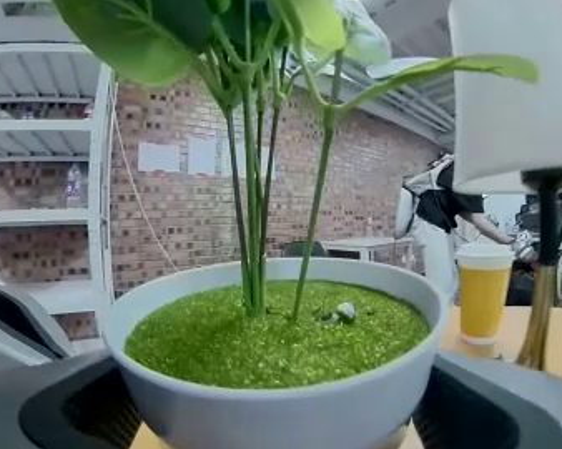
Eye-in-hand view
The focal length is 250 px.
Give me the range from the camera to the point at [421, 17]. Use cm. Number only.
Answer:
172
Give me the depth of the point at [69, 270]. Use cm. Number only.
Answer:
144
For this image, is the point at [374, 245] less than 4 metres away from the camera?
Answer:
Yes.
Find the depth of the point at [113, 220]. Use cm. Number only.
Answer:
163
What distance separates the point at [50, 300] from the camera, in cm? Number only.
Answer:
83
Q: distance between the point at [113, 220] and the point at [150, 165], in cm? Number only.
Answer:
49
